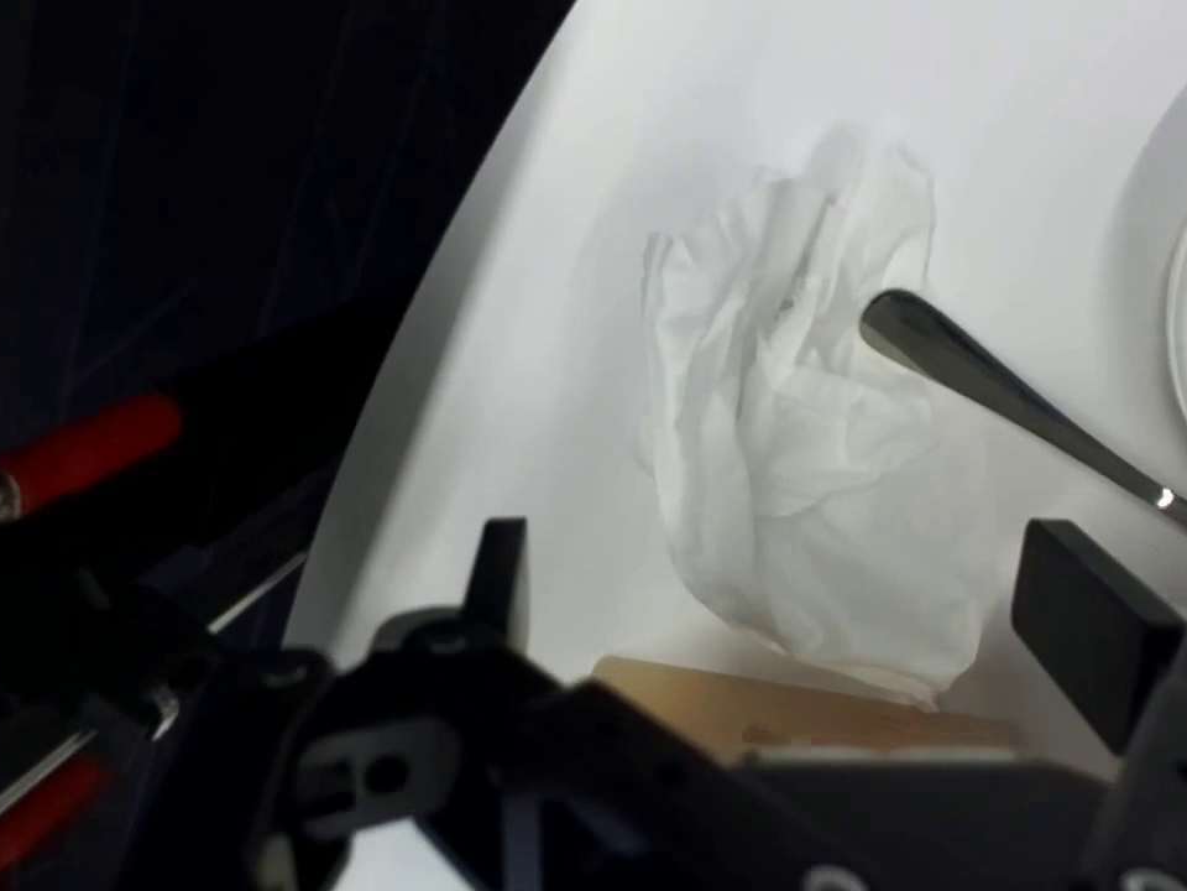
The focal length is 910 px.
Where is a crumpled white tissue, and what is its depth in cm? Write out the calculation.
Location: (817, 432)
Edges: (644, 455), (934, 405)
Size in pixels = sqrt((934 - 644)**2 + (455 - 405)**2) = 294 px
Actual size ~ 8.2 cm
Distance = focal length * actual size / size in pixels = 910 * 8.2 / 294 = 25.4 cm
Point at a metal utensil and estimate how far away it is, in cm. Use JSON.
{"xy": [1020, 396], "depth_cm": 25.0}
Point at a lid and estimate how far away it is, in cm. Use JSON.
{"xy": [688, 701], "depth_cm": 30.4}
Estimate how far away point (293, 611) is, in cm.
35.0
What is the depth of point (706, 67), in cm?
24.3
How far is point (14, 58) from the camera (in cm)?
14.2
